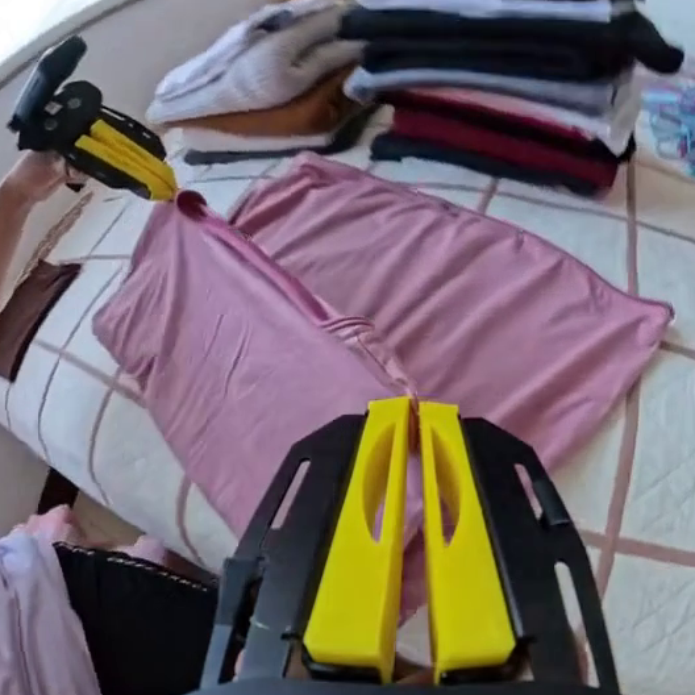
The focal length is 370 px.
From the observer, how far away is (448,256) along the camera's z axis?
0.389m

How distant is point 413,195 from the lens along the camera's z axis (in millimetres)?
463

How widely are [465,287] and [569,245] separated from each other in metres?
0.145

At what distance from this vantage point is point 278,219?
0.508 m

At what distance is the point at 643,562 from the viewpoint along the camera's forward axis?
18.5cm

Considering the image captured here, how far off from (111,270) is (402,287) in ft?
1.799

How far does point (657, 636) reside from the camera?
0.151m

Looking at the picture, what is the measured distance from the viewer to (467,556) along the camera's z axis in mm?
63

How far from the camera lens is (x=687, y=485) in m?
0.203

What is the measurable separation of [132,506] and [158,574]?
0.088m

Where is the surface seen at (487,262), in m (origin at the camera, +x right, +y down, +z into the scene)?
(0.141, -0.094, 0.372)

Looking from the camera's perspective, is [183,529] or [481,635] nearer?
[481,635]

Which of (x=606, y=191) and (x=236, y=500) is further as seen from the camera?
(x=606, y=191)

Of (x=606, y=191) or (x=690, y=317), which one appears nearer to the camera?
(x=690, y=317)

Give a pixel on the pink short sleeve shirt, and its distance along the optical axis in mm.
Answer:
(444,282), 370 mm

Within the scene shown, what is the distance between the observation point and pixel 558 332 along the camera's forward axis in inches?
12.02

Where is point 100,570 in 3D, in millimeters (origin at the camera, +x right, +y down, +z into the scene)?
(-333, 251, 366)

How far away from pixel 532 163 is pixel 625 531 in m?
0.433
